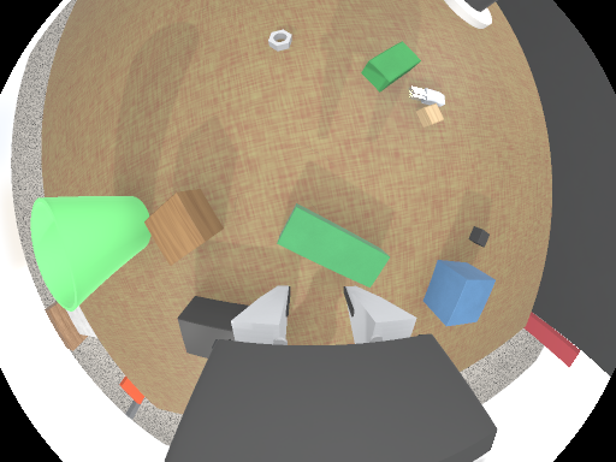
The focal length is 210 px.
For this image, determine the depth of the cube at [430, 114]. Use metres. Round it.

0.15 m

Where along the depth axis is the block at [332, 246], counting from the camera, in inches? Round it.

7 in

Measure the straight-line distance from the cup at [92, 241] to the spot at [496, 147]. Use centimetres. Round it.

41 cm

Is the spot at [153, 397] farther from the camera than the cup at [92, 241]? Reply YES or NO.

YES

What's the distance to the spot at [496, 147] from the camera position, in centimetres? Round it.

17 cm

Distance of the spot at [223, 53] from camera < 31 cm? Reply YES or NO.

YES

